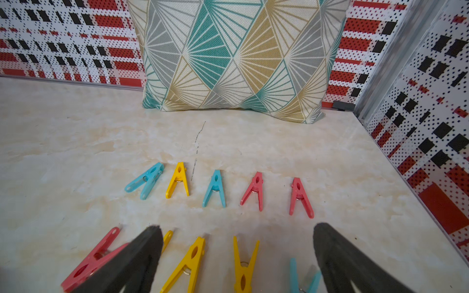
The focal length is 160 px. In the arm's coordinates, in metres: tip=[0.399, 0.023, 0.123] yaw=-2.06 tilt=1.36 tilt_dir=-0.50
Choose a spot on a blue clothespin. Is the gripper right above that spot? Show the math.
Blue clothespin: at (150, 176)
Where the gripper would land: (229, 290)
Error right in the image ≈ -0.120 m
Error up in the image ≈ 0.117 m
Image right, in the arm's axes = (cos(yaw), sin(yaw)) = (cos(-2.06), sin(-2.06)) = (-0.470, -0.883)
Image up, in the arm's axes = (-sin(yaw), cos(yaw)) = (0.883, -0.470)
Move = error right × image right + error up × image up = -0.120 × (-0.470, -0.883) + 0.117 × (0.883, -0.470) = (0.160, 0.051) m
New position = tip + move = (0.399, 0.023) + (0.160, 0.051) = (0.559, 0.074) m
Distance to move = √(0.160² + 0.051²) = 0.168 m
Lined up (within 0.02 m)? 0.168 ≥ 0.02, so no
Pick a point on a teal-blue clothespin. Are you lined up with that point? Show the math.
Teal-blue clothespin: at (215, 186)
Where the gripper would land: (229, 290)
Error right in the image ≈ -0.024 m
Error up in the image ≈ 0.107 m
Image right, in the arm's axes = (cos(yaw), sin(yaw)) = (cos(-2.06), sin(-2.06)) = (-0.470, -0.883)
Image up, in the arm's axes = (-sin(yaw), cos(yaw)) = (0.883, -0.470)
Move = error right × image right + error up × image up = -0.024 × (-0.470, -0.883) + 0.107 × (0.883, -0.470) = (0.106, -0.029) m
New position = tip + move = (0.399, 0.023) + (0.106, -0.029) = (0.505, -0.006) m
Distance to move = √(0.106² + (-0.029)²) = 0.110 m
Lined up (within 0.02 m)? 0.110 ≥ 0.02, so no
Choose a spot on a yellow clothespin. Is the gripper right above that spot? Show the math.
Yellow clothespin: at (189, 263)
Where the gripper would land: (229, 290)
Error right in the image ≈ -0.042 m
Error up in the image ≈ 0.017 m
Image right, in the arm's axes = (cos(yaw), sin(yaw)) = (cos(-2.06), sin(-2.06)) = (-0.470, -0.883)
Image up, in the arm's axes = (-sin(yaw), cos(yaw)) = (0.883, -0.470)
Move = error right × image right + error up × image up = -0.042 × (-0.470, -0.883) + 0.017 × (0.883, -0.470) = (0.035, 0.029) m
New position = tip + move = (0.399, 0.023) + (0.035, 0.029) = (0.434, 0.052) m
Distance to move = √(0.035² + 0.029²) = 0.045 m
Lined up (within 0.02 m)? 0.045 ≥ 0.02, so no
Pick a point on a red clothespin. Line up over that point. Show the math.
Red clothespin: at (98, 257)
Where the gripper would land: (229, 290)
Error right in the image ≈ -0.139 m
Error up in the image ≈ 0.021 m
Image right, in the arm's axes = (cos(yaw), sin(yaw)) = (cos(-2.06), sin(-2.06)) = (-0.470, -0.883)
Image up, in the arm's axes = (-sin(yaw), cos(yaw)) = (0.883, -0.470)
Move = error right × image right + error up × image up = -0.139 × (-0.470, -0.883) + 0.021 × (0.883, -0.470) = (0.084, 0.113) m
New position = tip + move = (0.399, 0.023) + (0.084, 0.113) = (0.483, 0.136) m
Distance to move = √(0.084² + 0.113²) = 0.141 m
Lined up to begin with (within 0.02 m)? 0.141 ≥ 0.02, so no
